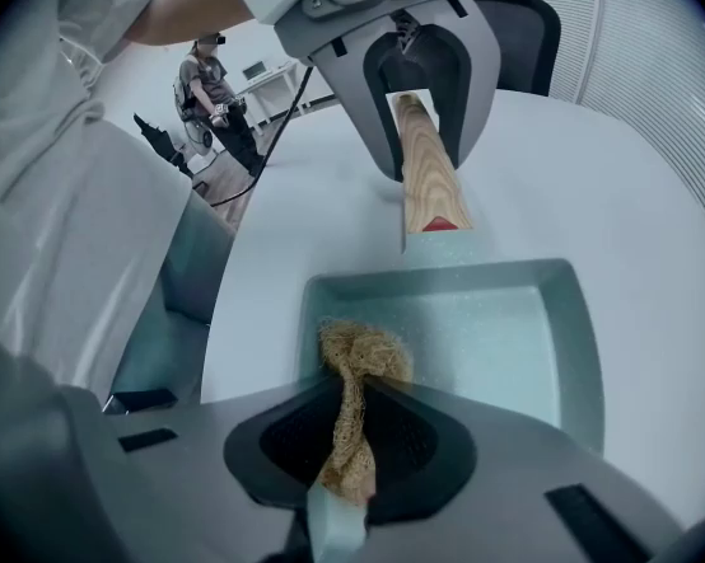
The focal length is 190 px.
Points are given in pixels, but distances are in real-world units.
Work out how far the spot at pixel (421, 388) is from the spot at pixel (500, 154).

~10.0 in

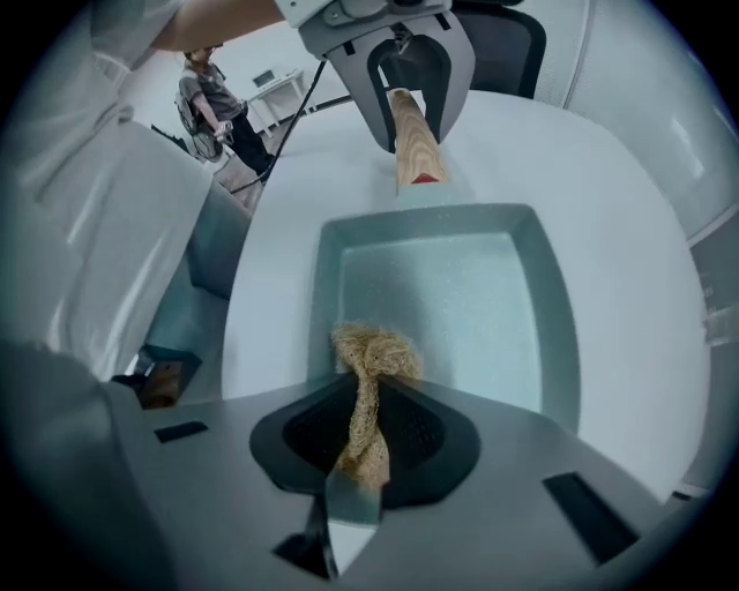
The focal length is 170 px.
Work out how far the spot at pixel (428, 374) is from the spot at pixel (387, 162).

~8.8 in

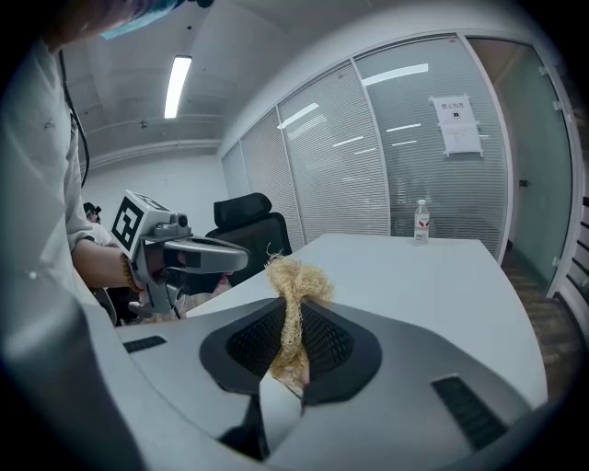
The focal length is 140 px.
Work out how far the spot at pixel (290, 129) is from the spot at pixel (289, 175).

~21.2 in

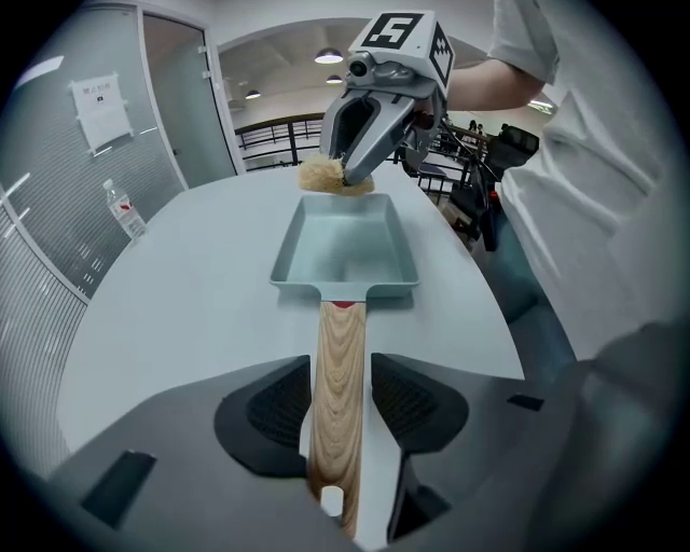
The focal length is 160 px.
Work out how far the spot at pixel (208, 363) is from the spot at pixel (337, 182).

~9.2 in

